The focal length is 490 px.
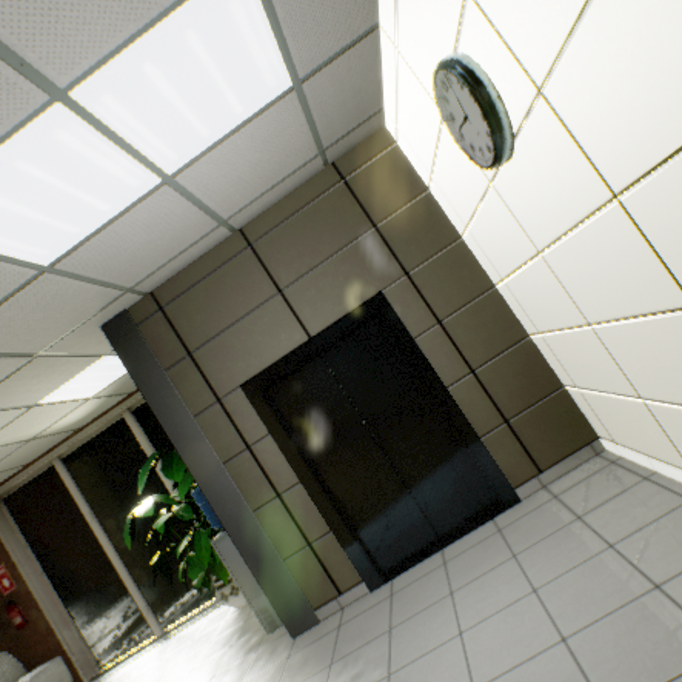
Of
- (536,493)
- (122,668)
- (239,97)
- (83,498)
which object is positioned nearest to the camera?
(239,97)

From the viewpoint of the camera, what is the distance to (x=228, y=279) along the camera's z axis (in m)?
4.43

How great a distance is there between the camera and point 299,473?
14.0 feet

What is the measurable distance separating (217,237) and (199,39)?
2.11 meters

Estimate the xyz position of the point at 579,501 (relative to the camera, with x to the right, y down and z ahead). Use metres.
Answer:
(1.69, 1.14, 3.47)

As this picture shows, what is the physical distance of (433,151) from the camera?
3.54 m

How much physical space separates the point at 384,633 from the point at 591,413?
7.42 feet

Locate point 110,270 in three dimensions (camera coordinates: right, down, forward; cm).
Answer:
(-174, -53, 373)

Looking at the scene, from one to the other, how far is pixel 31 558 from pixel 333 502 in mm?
6202

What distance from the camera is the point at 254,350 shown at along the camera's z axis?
4382 mm

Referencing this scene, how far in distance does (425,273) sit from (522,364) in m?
1.11

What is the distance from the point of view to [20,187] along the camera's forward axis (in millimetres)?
2472

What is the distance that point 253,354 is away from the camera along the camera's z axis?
14.4 feet

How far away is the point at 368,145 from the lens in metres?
4.33

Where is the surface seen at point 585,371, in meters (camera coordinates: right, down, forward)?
(1.67, 0.21, 3.38)

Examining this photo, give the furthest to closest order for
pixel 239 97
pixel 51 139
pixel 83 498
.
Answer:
pixel 83 498 > pixel 239 97 > pixel 51 139

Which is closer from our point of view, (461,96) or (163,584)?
(461,96)

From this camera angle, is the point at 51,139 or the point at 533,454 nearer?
the point at 51,139

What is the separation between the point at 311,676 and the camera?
11.2ft

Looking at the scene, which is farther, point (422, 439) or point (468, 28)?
point (422, 439)

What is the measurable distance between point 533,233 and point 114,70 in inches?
88.0

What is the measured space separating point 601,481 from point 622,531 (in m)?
0.78

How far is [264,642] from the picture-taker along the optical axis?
179 inches
